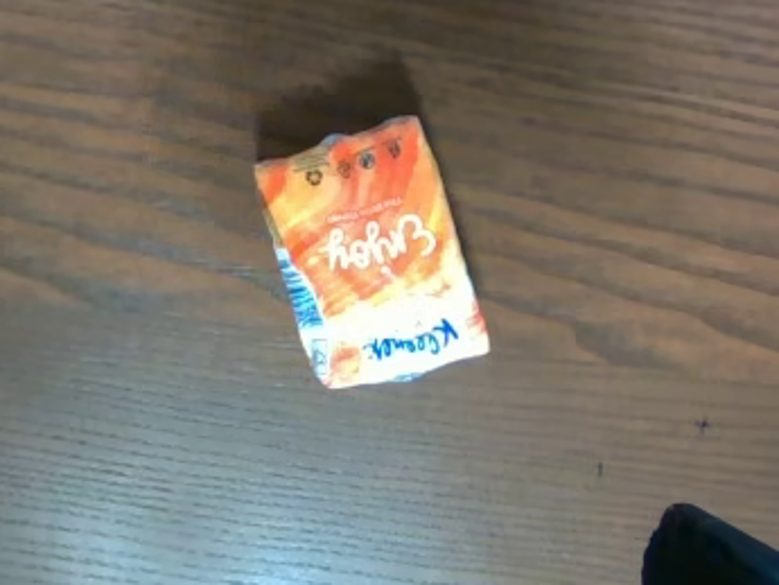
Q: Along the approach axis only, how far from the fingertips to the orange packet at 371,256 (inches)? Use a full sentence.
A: The forward offset of the orange packet at 371,256 from the gripper's fingertips along the tool axis is 4.7 in.
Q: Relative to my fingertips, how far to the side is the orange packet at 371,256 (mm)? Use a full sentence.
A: With respect to the gripper tips, the lateral displacement of the orange packet at 371,256 is 22 mm to the right.
